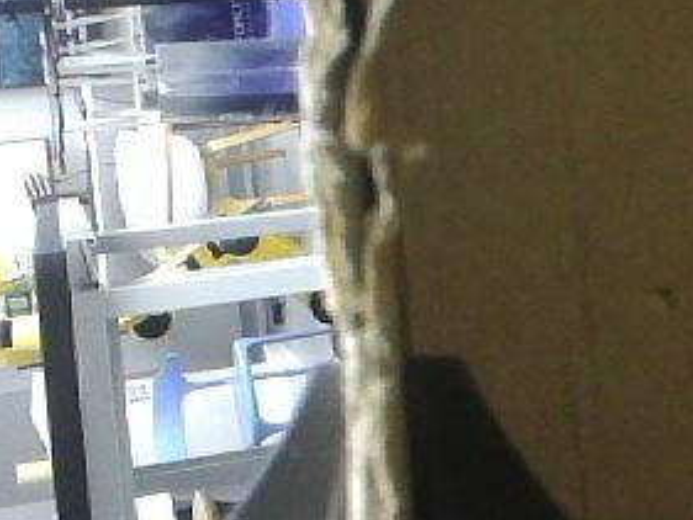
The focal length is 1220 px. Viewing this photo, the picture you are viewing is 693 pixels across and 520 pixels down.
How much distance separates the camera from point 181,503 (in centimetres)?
433.3

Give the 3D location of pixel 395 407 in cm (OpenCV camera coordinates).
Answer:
(0.4, 1.2, 10.2)

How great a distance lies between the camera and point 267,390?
4967 millimetres

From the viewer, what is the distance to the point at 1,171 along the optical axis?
5.287m

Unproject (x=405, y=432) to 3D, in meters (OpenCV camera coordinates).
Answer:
(0.005, 0.014, 0.100)

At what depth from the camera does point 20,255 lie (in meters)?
2.632

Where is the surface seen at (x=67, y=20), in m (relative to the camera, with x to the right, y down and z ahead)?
(-0.584, -0.502, 2.537)

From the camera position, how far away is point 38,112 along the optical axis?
5394mm

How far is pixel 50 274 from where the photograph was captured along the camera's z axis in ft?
6.154

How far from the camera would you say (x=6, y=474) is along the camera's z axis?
17.395 feet

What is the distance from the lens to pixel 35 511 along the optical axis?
5277 millimetres

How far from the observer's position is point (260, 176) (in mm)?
5573
